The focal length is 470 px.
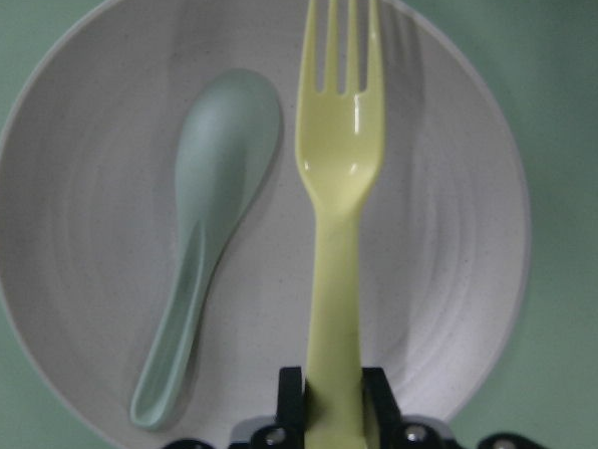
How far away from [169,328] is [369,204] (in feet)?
0.332

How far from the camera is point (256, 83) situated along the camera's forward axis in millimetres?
181

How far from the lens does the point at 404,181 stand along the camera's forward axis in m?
0.188

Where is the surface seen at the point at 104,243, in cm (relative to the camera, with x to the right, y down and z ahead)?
(-8.2, 0.8, 19.7)

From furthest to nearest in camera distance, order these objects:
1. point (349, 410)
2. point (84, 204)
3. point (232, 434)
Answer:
point (84, 204)
point (232, 434)
point (349, 410)

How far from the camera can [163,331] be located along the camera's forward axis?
0.200 m

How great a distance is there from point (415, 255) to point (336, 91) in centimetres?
7.7

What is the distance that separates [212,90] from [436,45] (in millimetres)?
84

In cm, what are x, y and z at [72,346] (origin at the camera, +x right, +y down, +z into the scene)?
(-9.7, 5.2, 19.8)

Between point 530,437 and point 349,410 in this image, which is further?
point 530,437

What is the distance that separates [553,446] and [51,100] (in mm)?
254

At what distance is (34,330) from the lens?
0.186 meters

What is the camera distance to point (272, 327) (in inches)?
7.94

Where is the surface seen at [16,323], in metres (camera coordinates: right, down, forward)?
(-0.110, 0.039, 0.181)

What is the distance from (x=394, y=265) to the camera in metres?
0.194

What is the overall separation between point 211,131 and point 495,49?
11.4cm

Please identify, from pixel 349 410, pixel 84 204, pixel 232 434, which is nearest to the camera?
pixel 349 410

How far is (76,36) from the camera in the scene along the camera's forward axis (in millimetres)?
161

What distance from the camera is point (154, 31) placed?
0.173m

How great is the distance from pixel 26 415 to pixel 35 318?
6.3cm

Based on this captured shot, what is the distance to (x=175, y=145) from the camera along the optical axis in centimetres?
18.9

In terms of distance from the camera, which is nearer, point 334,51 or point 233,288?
point 334,51
